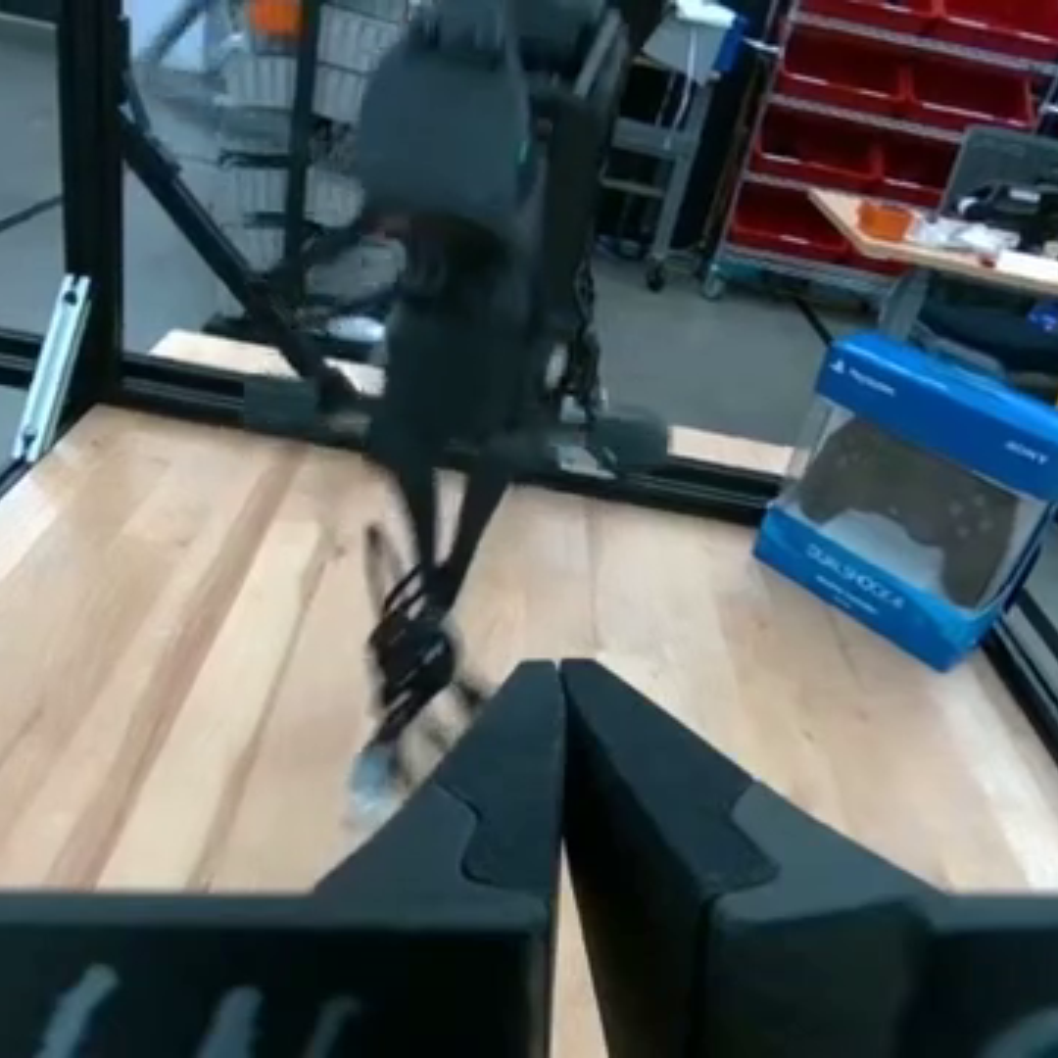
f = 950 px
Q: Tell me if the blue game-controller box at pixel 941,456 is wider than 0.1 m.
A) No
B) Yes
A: B
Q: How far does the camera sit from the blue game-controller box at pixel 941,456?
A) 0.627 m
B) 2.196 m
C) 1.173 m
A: A
